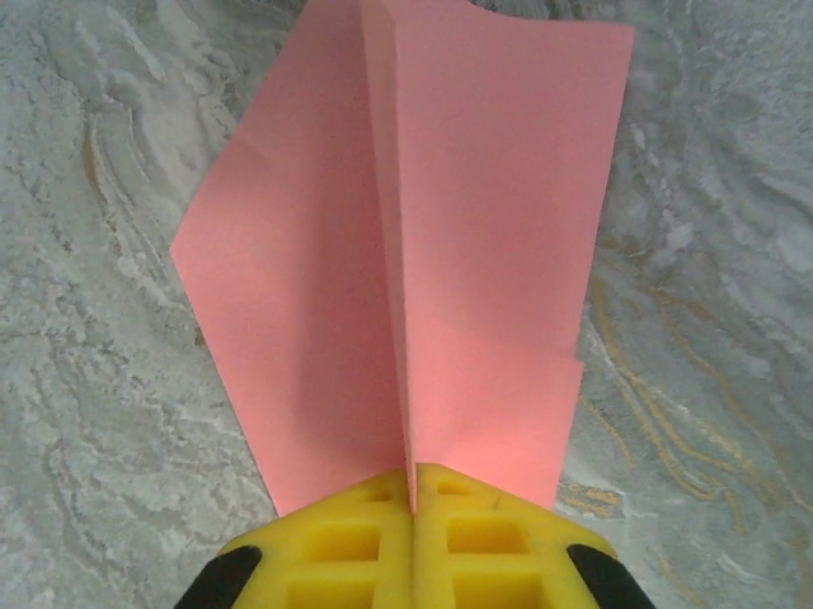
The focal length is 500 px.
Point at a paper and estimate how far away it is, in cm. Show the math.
Pixel: (382, 248)
Edges: (181, 227), (585, 289)
Span in the image = sqrt((585 - 181)^2 + (289 - 227)^2) = 409 px
Real span ≈ 9.9 cm
Depth = focal length * real span / span in the image = 500 * 9.9 / 409 = 12.1 cm
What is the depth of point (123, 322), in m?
0.110
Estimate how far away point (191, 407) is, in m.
0.104
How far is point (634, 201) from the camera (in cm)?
13.0
